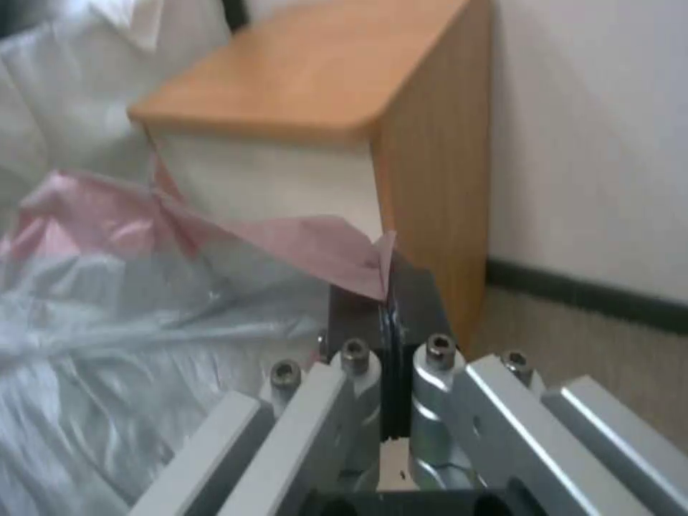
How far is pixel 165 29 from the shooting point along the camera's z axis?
0.560 metres

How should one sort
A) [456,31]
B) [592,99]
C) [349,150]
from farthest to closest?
[592,99] > [456,31] > [349,150]

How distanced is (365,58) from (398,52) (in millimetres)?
37

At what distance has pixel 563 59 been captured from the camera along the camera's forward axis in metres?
0.478

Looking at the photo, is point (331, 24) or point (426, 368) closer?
point (426, 368)

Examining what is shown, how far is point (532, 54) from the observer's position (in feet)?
1.614

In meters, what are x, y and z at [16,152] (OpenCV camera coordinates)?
(-0.366, -0.089, 0.382)

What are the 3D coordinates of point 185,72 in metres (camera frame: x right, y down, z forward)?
(-0.243, -0.213, 0.524)

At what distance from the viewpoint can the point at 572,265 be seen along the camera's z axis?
0.627 metres

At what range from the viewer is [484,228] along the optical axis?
642 millimetres

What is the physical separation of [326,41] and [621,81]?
0.395 meters

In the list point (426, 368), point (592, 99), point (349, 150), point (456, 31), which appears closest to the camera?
point (426, 368)

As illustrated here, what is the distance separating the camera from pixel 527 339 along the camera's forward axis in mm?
638

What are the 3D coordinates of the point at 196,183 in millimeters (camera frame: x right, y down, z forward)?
(-208, -79, 485)

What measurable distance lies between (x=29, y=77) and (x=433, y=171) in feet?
1.712

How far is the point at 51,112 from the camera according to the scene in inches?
18.30

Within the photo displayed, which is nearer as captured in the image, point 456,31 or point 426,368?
point 426,368

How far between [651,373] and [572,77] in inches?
15.06

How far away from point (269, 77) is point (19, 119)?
0.282 meters

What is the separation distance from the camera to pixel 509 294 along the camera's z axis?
707 millimetres

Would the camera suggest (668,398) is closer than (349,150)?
No

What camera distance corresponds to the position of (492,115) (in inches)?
22.14

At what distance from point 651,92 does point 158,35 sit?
28.02 inches
